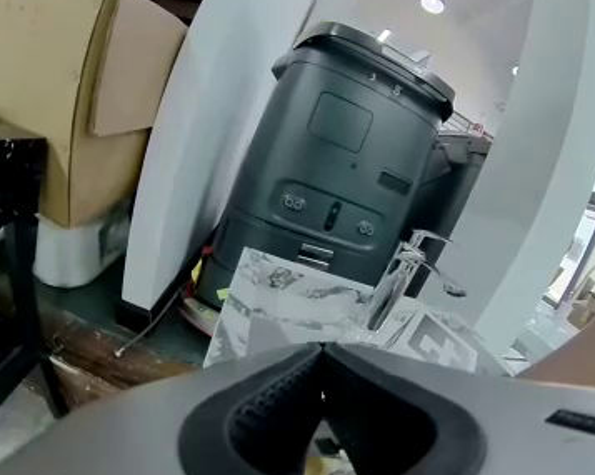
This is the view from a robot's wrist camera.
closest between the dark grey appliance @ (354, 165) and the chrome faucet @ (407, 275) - The chrome faucet
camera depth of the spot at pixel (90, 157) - 16 inches
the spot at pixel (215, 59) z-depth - 19 inches
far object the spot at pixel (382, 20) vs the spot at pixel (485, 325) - The spot at pixel (382, 20)
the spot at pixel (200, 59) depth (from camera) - 19 inches
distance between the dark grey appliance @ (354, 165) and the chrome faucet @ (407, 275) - 16 inches
